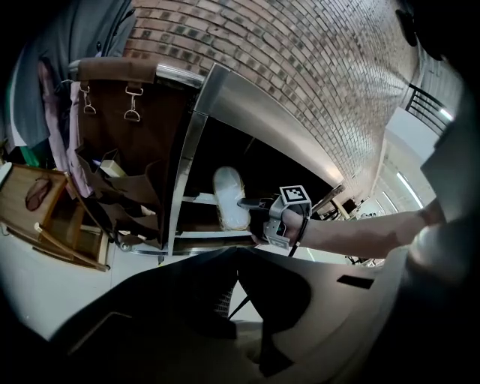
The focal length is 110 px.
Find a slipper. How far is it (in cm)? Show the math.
Location: (229, 197)
Edges: (216, 201), (244, 196)
Size in pixels = √((244 − 216)² + (201 − 196)²) = 28 px
Actual size ≈ 9.1 cm
Distance = focal length × actual size ÷ size in pixels = 110 × 9.1 ÷ 28 = 35.8 cm
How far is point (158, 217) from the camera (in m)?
0.329
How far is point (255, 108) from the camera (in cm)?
16.5
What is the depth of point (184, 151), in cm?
18.8
